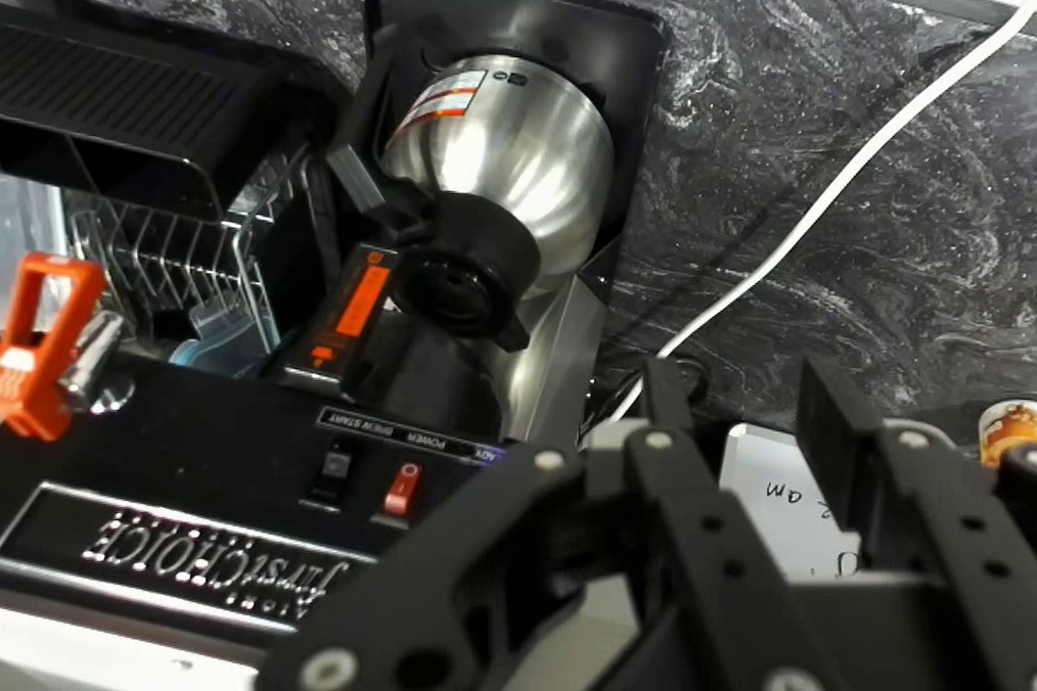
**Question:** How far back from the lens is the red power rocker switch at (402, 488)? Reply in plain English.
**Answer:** Approximately 30.2 cm.

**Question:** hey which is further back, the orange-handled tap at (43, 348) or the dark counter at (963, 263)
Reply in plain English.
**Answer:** That's the dark counter.

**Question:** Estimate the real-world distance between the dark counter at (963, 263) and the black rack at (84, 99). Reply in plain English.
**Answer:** Best guess: 68.4 cm.

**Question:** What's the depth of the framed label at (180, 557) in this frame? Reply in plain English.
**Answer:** 27.0 cm from the camera.

